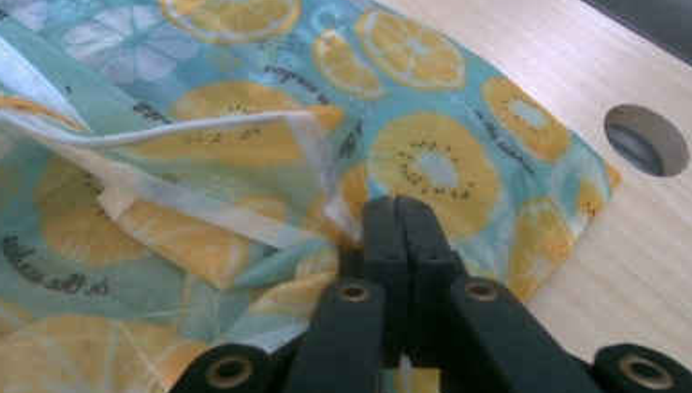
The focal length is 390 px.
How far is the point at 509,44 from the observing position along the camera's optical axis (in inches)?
9.22

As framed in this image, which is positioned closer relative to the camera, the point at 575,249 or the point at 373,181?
the point at 373,181

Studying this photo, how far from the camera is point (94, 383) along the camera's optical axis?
87 mm

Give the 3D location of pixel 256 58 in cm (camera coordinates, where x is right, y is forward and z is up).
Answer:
(-3.1, 13.8, 4.8)

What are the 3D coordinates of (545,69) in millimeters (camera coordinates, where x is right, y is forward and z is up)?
(117, 227, 75)

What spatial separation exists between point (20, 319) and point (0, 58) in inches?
2.60

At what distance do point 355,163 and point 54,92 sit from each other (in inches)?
3.15

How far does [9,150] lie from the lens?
3.69 inches

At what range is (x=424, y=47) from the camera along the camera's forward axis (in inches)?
6.20

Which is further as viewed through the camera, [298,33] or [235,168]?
[298,33]

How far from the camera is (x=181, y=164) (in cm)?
9.6

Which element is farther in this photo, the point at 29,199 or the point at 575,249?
the point at 575,249

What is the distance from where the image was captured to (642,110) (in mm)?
221

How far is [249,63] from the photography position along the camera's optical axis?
13.6cm

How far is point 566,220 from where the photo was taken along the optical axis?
0.523ft

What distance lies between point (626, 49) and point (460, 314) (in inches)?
10.36

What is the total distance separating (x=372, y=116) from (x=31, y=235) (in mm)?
102

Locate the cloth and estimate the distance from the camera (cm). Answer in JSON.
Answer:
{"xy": [245, 121], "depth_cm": 9.8}
